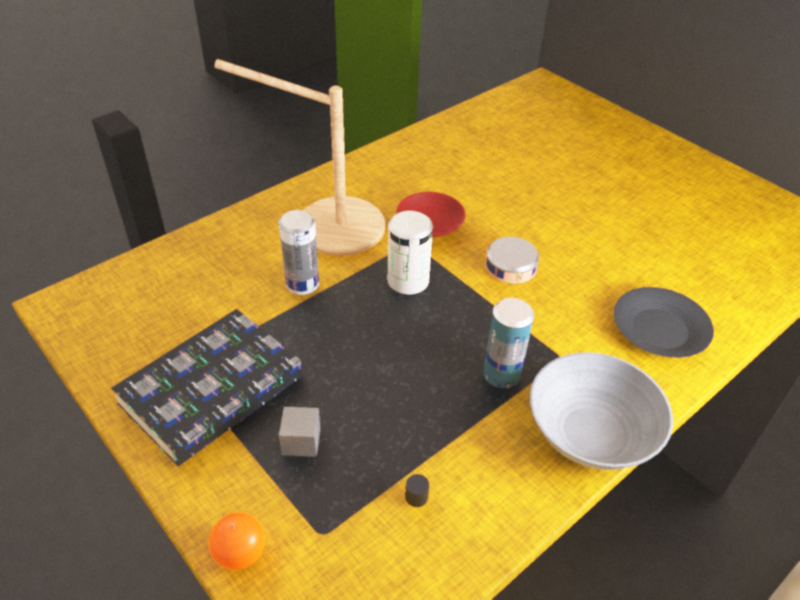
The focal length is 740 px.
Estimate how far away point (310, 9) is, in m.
3.328
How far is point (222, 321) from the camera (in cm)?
107.3
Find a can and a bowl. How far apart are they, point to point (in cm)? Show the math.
Can: at (512, 260), depth ≈ 118.4 cm
Bowl: at (437, 210), depth ≈ 132.0 cm
Gap in the image plane ≈ 15.0 cm
Depth gap = 132.0 - 118.4 = 13.6 cm
Total distance = √(gap in the image plane² + depth gap²) = √(15.0² + 13.6²) = 20.2 cm
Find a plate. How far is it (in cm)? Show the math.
Location: (663, 322)
Edges: (616, 302), (711, 342)
Size in the image = √((711 - 616)² + (342 - 302)²) = 103 px
Physical size ≈ 14.8 cm
Depth = focal length · physical size / size in the image = 740 · 14.8 / 103 = 106.3 cm
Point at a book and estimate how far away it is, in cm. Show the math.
Location: (207, 385)
Edges: (142, 429), (269, 335)
Size in the image = √((269 - 142)² + (429 - 335)²) = 158 px
Physical size ≈ 21.2 cm
Depth = focal length · physical size / size in the image = 740 · 21.2 / 158 = 99.3 cm
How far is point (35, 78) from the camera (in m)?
3.368
